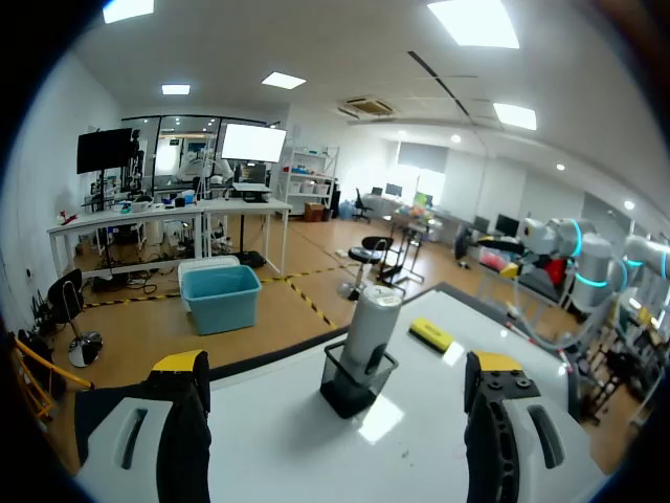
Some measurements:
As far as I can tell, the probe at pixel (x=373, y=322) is 0.2 m from the camera.
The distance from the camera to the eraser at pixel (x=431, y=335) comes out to 0.5 m.
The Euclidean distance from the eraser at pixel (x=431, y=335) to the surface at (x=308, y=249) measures 2.7 m.
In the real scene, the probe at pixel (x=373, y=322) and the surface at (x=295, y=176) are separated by 4.8 m, point to point.
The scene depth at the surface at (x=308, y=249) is 3.1 m.
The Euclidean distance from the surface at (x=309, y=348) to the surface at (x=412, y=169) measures 5.4 m.
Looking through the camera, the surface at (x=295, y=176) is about 4.5 m away.
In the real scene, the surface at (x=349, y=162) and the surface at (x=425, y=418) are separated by 5.6 m, point to point.
